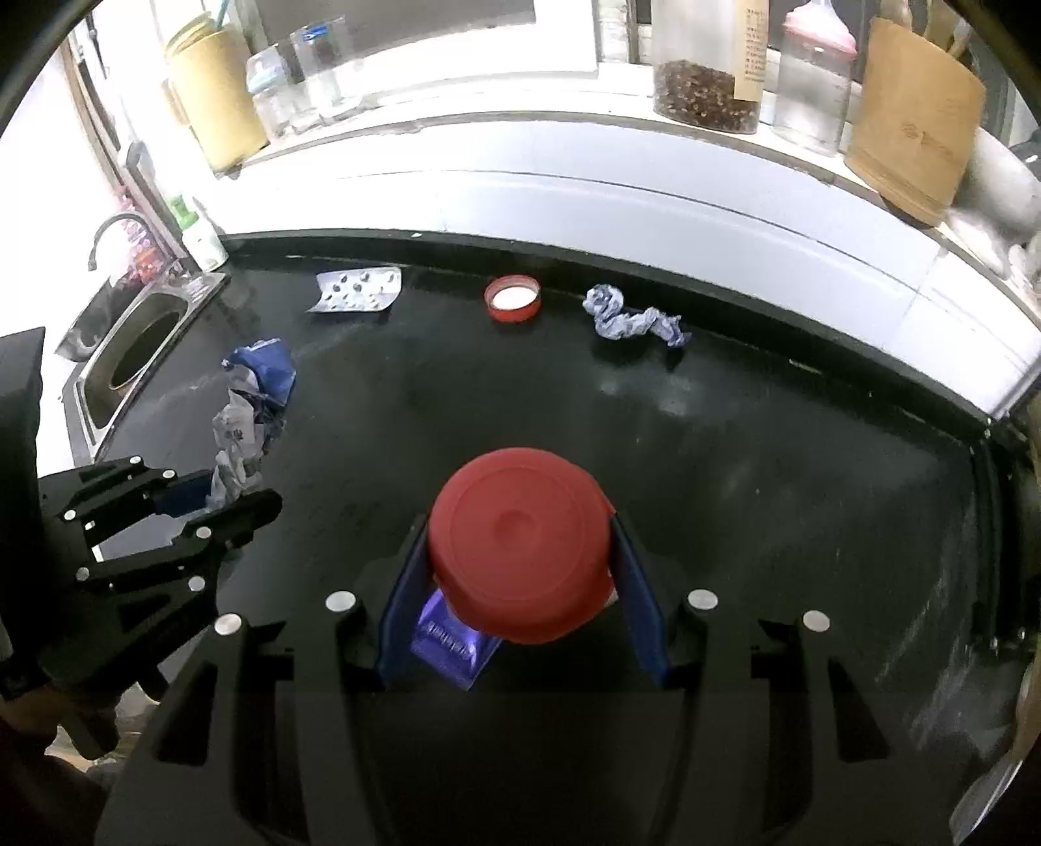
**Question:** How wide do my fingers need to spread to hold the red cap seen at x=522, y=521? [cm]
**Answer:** 5.0 centimeters

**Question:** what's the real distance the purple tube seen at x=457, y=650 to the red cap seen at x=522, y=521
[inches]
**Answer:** ~6.1 inches

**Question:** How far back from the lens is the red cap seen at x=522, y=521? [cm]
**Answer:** Approximately 10.8 centimeters.

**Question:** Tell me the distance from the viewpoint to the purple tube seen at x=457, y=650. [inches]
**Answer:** About 8.3 inches.

